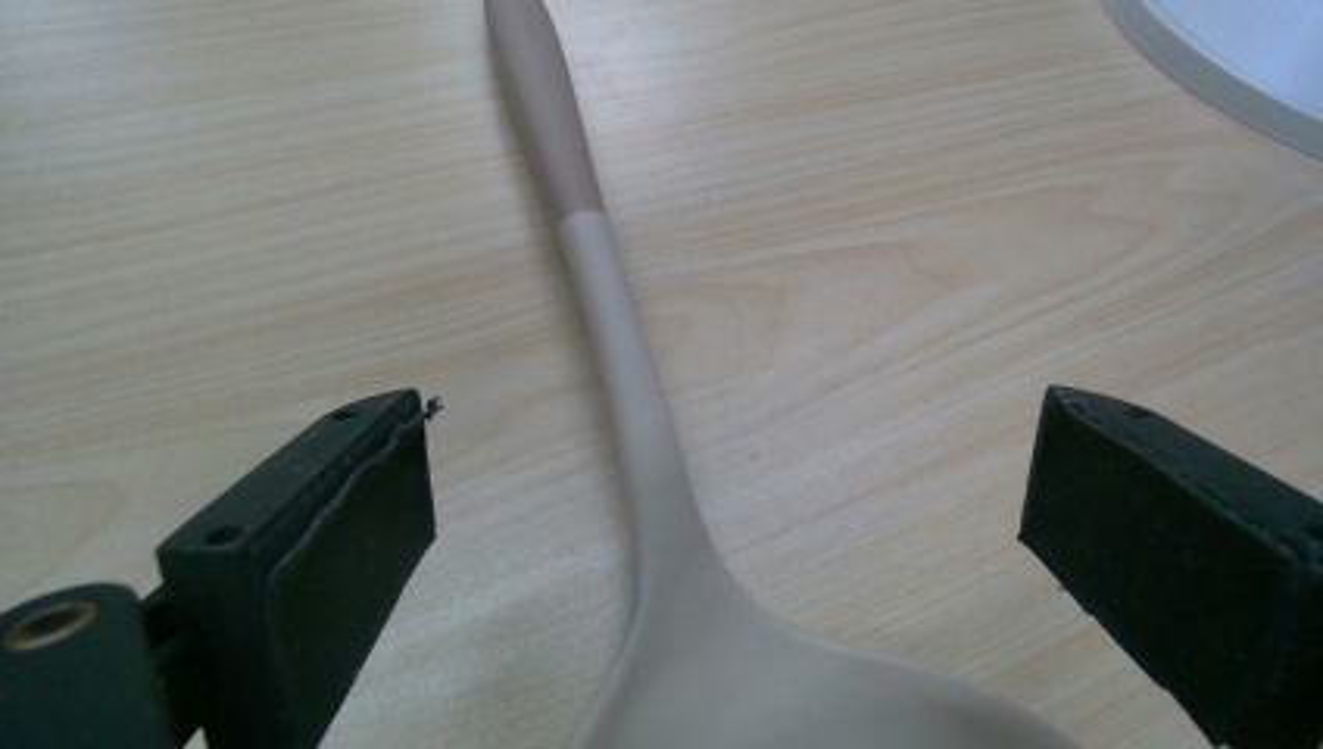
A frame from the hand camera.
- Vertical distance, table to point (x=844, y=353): 0.0 in
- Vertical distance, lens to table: 5.9 in
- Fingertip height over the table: 2.0 in
